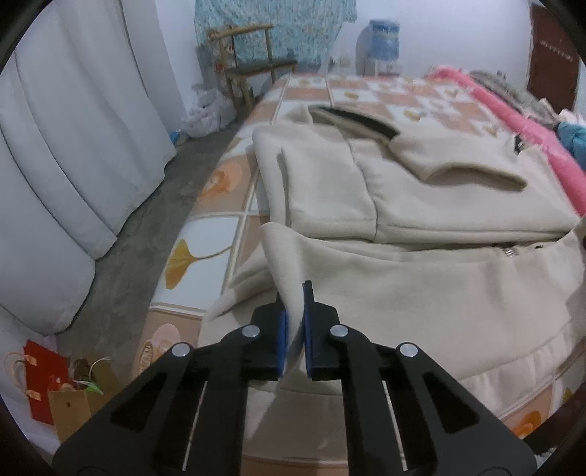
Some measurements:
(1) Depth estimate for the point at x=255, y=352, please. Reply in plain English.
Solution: Maybe 7.1cm.
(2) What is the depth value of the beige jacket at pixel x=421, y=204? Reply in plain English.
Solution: Around 17.1cm.
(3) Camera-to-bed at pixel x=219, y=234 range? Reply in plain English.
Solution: I'd estimate 19.1cm.
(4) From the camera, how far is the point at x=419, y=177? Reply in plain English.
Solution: Roughly 19.2cm.
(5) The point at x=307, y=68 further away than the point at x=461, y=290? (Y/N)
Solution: Y
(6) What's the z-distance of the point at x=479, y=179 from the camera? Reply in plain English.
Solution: I'd estimate 18.8cm.
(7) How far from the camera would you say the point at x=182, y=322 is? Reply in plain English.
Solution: Its depth is about 14.5cm.
